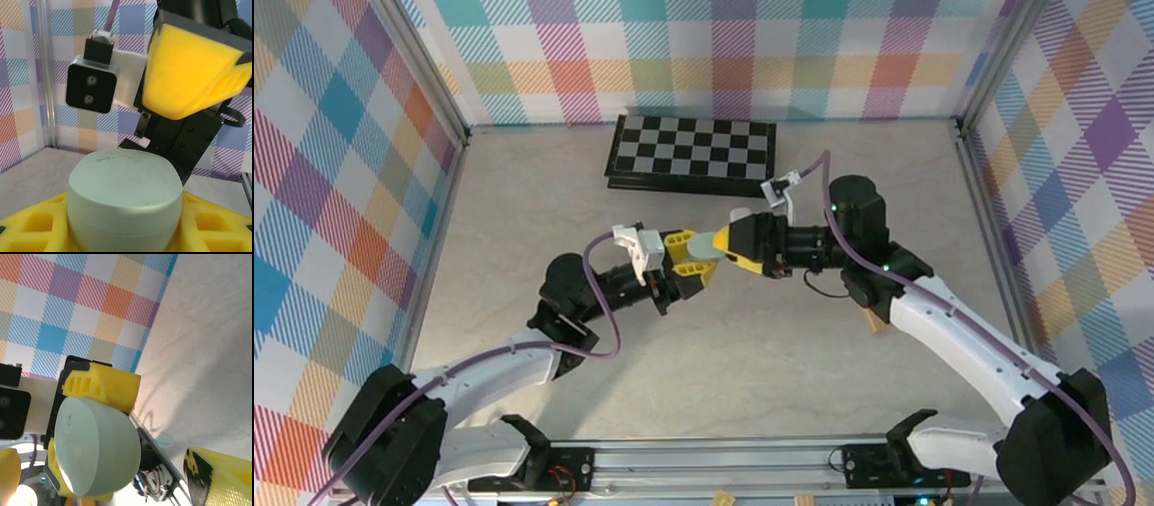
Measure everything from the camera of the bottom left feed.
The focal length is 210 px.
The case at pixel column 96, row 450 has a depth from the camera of 7.9 centimeters.
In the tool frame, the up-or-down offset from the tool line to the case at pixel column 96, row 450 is 1.3 centimeters up.
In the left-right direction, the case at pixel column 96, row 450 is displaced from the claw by 0.2 centimeters to the left.
